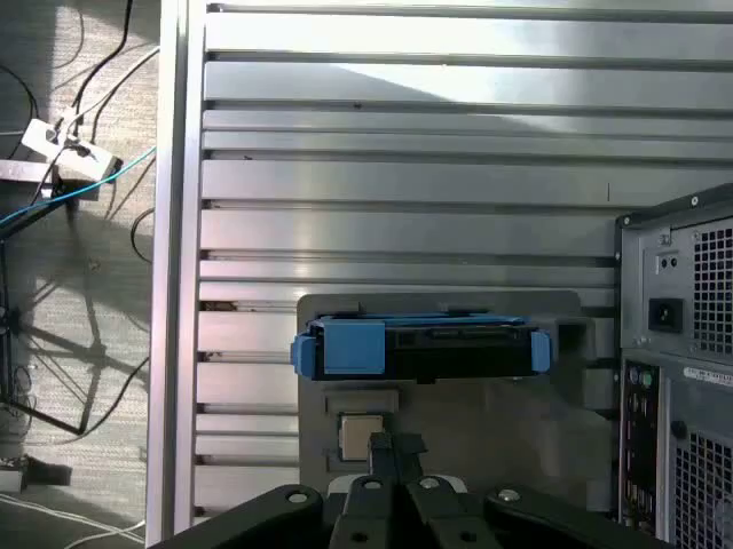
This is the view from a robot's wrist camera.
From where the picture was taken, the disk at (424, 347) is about 19.9 cm away.
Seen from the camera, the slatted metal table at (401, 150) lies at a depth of 36.2 cm.
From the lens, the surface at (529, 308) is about 34.9 cm away.
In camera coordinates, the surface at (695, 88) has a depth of 36.4 cm.
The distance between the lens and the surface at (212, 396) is 35.4 cm.
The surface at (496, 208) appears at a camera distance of 36.2 cm.
